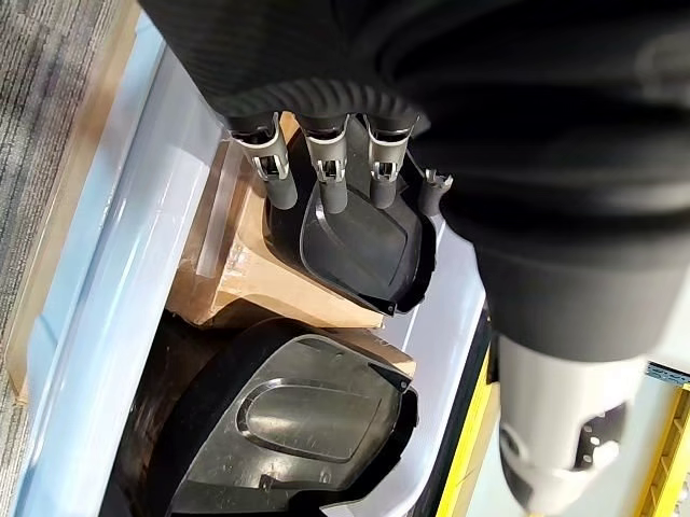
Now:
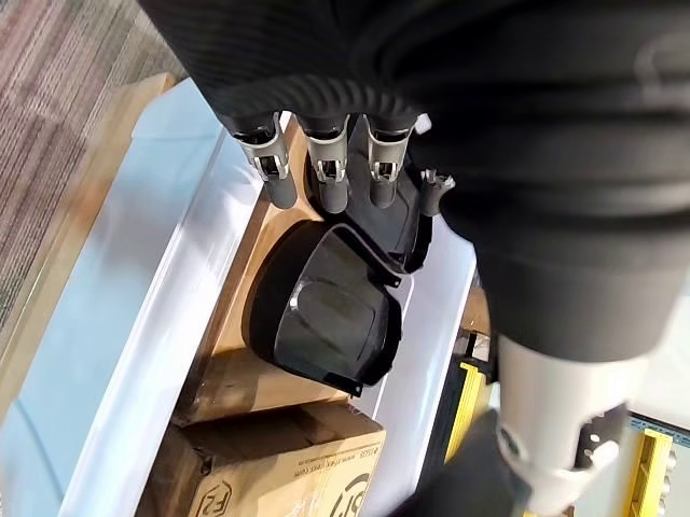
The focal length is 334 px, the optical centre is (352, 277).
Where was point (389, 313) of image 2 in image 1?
[422, 240]
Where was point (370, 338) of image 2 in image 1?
[402, 265]
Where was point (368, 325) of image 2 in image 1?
[399, 251]
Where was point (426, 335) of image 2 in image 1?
[462, 266]
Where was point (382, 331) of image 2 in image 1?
[414, 259]
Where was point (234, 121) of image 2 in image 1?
on the gripper
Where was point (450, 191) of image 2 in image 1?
on the gripper
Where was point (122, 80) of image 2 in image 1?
out of view
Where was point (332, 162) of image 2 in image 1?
on the gripper
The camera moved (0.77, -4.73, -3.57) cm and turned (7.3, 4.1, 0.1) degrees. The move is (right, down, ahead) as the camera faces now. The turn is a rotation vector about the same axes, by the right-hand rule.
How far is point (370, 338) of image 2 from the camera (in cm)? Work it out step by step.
In image 1: (402, 265)
Lens distortion: small
Without the rotation = (402, 265) rotated by (-7.3, -4.1, -0.1) degrees = (378, 308)
Parallax in y = 308 - 338 = -30 px
Pixels from centre = 308 - 277 = 31 px
Depth = (focal length * move down - pixels from centre * move ahead) / parallax = (334 * (-4.73) - 31 * (-3.57)) / (-30) = (-1579.82 - (-110.67)) / (-30) = -1469.15 / (-30) = 49.0 cm
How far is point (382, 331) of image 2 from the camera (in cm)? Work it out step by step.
In image 1: (414, 259)
Lens distortion: small
Without the rotation = (414, 259) rotated by (-7.3, -4.1, -0.1) degrees = (390, 302)
Parallax in y = 302 - 331 = -29 px
Pixels from centre = 302 - 277 = 25 px
Depth = (focal length * move down - pixels from centre * move ahead) / parallax = (334 * (-4.73) - 25 * (-3.57)) / (-29) = (-1579.82 - (-89.25)) / (-29) = -1490.57 / (-29) = 51.4 cm
